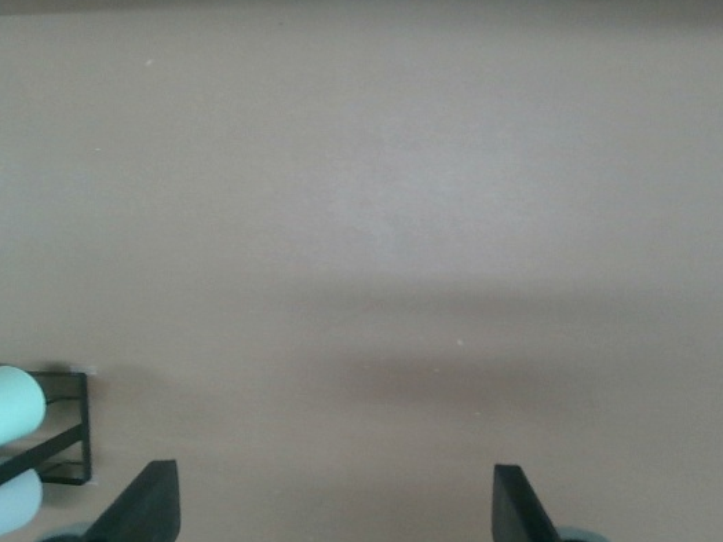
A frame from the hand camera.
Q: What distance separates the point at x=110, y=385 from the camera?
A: Somewhere near 0.619 metres.
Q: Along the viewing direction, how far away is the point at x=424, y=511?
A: About 0.583 metres from the camera.
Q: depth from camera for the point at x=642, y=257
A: Somewhere near 0.534 metres.
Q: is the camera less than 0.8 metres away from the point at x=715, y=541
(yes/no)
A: yes
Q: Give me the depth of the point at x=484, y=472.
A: I'd estimate 0.572 metres.
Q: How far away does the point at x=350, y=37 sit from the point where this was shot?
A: It's about 0.555 metres away.
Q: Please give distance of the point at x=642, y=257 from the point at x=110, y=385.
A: Somewhere around 0.601 metres.
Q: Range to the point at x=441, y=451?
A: I'd say 0.576 metres.
